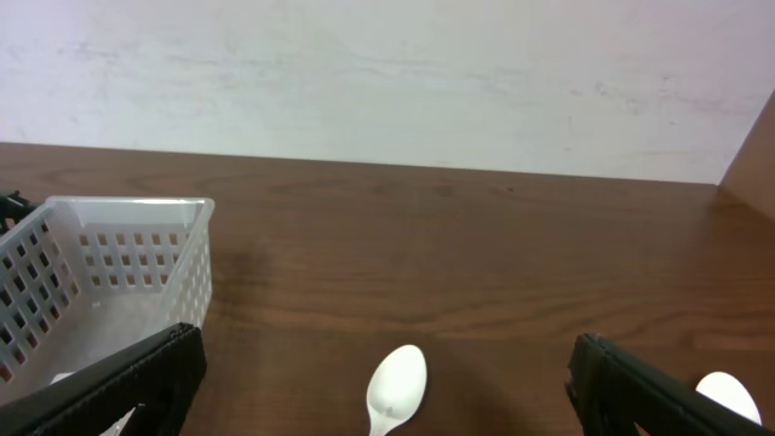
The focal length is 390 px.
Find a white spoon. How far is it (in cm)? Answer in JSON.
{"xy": [396, 385], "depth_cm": 28.5}
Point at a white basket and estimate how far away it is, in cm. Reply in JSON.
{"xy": [105, 256], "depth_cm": 34.1}
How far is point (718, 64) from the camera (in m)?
0.543
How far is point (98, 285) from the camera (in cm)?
33.6
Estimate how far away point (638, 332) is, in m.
0.347
